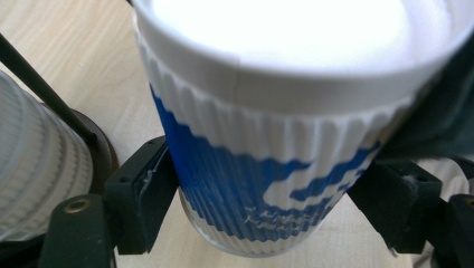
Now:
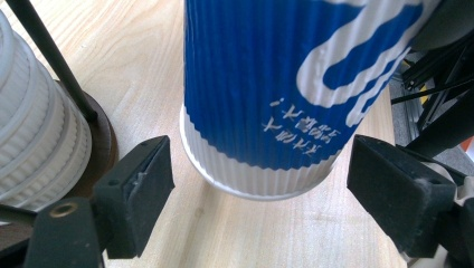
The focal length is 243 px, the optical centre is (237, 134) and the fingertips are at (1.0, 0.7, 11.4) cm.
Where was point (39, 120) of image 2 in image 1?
[38, 151]
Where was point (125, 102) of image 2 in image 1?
[124, 120]
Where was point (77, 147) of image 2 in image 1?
[78, 174]
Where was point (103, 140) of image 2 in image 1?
[104, 162]
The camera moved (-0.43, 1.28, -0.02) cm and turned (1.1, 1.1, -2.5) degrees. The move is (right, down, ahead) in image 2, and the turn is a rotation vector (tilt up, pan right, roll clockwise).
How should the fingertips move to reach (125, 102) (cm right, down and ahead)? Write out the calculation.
Same point in image 1: (124, 120)
Lens distortion: small
Corrected for the turn = (124, 120) rotated by (-1.1, -1.1, 2.5) degrees = (119, 120)
Shift in y = 120 - 102 = 18 px
Pixels from centre = 120 - 134 = -14 px
Depth = (focal length * move down - pixels from centre * move ahead) / shift = (243 * 1.28 - (-14) * (-0.02)) / 18 = (311.04 - 0.28) / 18 = 310.76 / 18 = 17.3 cm
Right of the camera = (x - centre x) * depth / focal length = (125 - 237) * 17.3 / 243 = -8.0 cm
Down from the camera = (y - centre y) * depth / focal length = (102 - 134) * 17.3 / 243 = -2.3 cm
From the fingertips = (right, down, depth) - fingertips = (-8.0, -2.3, 17.3) - (1.0, 0.7, 11.4) = (-9.0, -3.0, 5.9) cm
Would the fingertips close on that exact spot? no
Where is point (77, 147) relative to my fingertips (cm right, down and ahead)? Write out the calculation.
Same point in image 1: (78, 174)
Lens distortion: small
Corrected for the turn = (78, 174) rotated by (-1.1, -1.1, 2.5) degrees = (69, 172)
Shift in y = 172 - 147 = 25 px
Pixels from centre = 172 - 134 = 38 px
Depth = (focal length * move down - pixels from centre * move ahead) / shift = (243 * 1.28 - 38 * (-0.02)) / 25 = (311.04 - (-0.76)) / 25 = 311.8 / 25 = 12.5 cm
Right of the camera = (x - centre x) * depth / focal length = (77 - 237) * 12.5 / 243 = -8.2 cm
Down from the camera = (y - centre y) * depth / focal length = (147 - 134) * 12.5 / 243 = 0.7 cm
From the fingertips = (right, down, depth) - fingertips = (-8.2, 0.7, 12.5) - (1.0, 0.7, 11.4) = (-9.2, 0.0, 1.1) cm
Would the fingertips close on that exact spot? no
